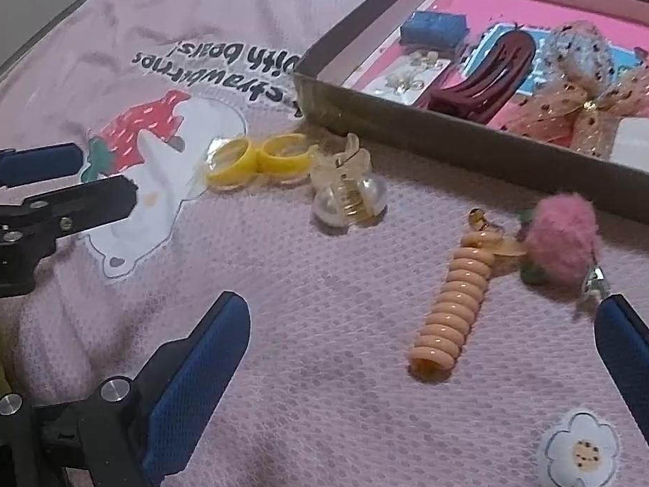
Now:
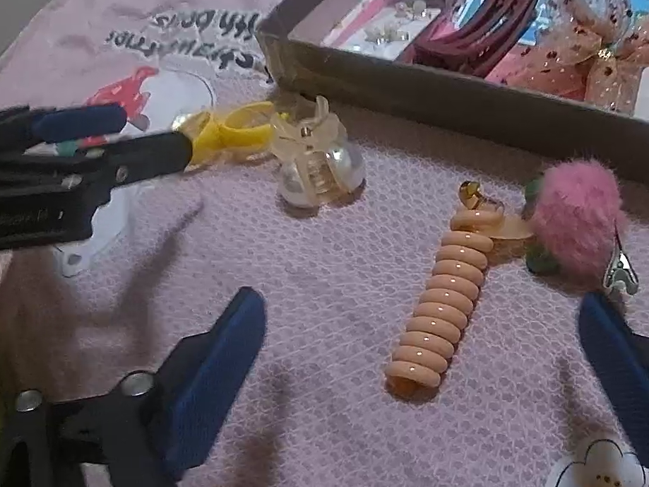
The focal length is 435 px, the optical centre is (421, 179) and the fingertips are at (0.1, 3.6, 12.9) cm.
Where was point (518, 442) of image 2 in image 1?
[515, 414]
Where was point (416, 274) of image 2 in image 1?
[431, 282]
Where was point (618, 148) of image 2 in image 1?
[596, 185]
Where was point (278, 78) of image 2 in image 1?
[308, 114]
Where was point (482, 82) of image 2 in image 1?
[486, 128]
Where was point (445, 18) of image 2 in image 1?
[454, 68]
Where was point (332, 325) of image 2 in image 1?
[362, 321]
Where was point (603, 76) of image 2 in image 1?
[587, 125]
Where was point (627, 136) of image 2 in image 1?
[604, 175]
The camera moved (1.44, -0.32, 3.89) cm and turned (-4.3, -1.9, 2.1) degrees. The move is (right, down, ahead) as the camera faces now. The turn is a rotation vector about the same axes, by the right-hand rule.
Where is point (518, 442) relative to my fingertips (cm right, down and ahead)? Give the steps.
In image 1: (515, 414)
Lens distortion: too large to triangulate
Estimated depth ≈ 11.5 cm
Right of the camera ≈ 3.0 cm
Down from the camera ≈ 8.2 cm
Offset = (right, down, depth) - fingertips = (3.0, 8.2, 11.5) - (0.1, 3.6, 12.9) = (2.9, 4.6, -1.4) cm
Would closing now pinch that exact spot? no
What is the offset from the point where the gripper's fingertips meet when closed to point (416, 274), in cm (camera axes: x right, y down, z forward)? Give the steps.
In image 1: (431, 282)
Lens distortion: small
Corrected for the turn = (431, 282) rotated by (4.3, 1.9, -2.1) degrees = (448, 247)
Parallax in x = 448 - 416 = 32 px
Pixels from centre = 448 - 421 = 27 px
Depth = (focal length * move right - pixels from centre * move ahead) / parallax = (435 * 1.44 - 27 * 3.89) / 32 = (626.4 - 105.03) / 32 = 521.37 / 32 = 16.3 cm
Right of the camera = (x - centre x) * depth / focal length = (416 - 421) * 16.3 / 435 = -0.2 cm
Down from the camera = (y - centre y) * depth / focal length = (274 - 179) * 16.3 / 435 = 3.6 cm
Offset = (right, down, depth) - fingertips = (-0.2, 3.6, 16.3) - (0.1, 3.6, 12.9) = (-0.3, 0.0, 3.4) cm
Would closing now pinch that exact spot? no
